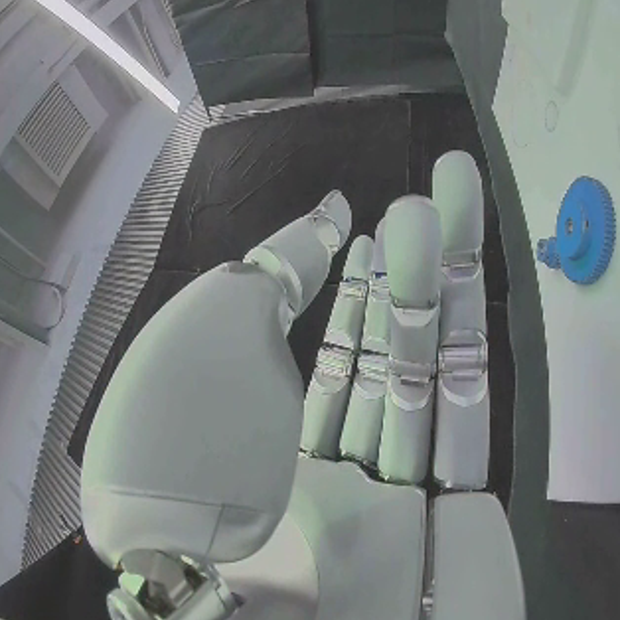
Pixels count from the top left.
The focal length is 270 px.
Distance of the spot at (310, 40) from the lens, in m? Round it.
0.94
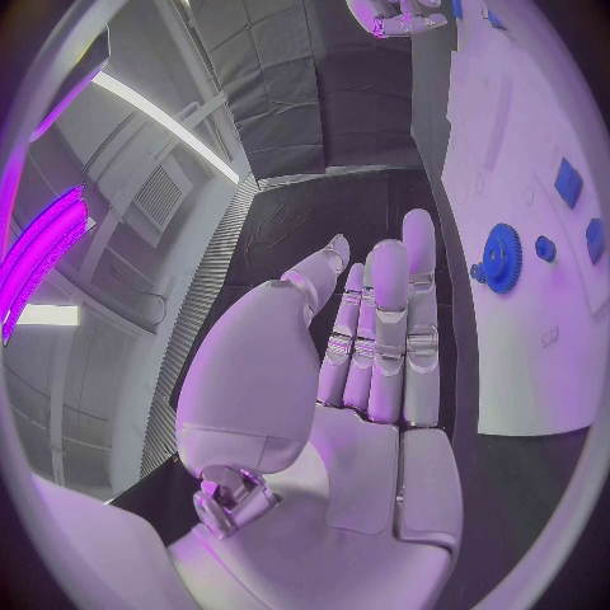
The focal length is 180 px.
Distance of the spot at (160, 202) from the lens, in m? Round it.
1.29
